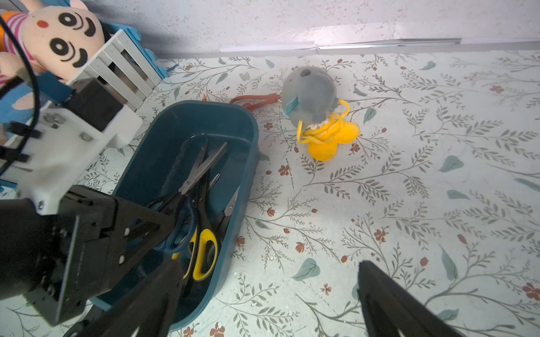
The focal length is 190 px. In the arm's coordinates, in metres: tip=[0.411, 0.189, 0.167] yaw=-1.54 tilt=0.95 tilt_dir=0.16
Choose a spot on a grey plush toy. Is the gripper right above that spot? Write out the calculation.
Grey plush toy: pixel (309, 93)
Where the gripper would land: (290, 270)
Error right in the picture ≈ 0.038 m
Error up in the picture ≈ 0.192 m
Picture right, in the arm's axes = (cos(yaw), sin(yaw)) = (cos(-1.54), sin(-1.54)) = (0.031, -1.000)
Picture up, in the arm's axes = (-sin(yaw), cos(yaw)) = (1.000, 0.031)
Move = error right × picture right + error up × picture up = 0.038 × (0.031, -1.000) + 0.192 × (1.000, 0.031) = (0.193, -0.032) m
New position = tip + move = (0.411, 0.189) + (0.193, -0.032) = (0.604, 0.157) m
Distance to move = √(0.193² + (-0.032)²) = 0.196 m
Lined up (within 0.02 m)? 0.196 ≥ 0.02, so no
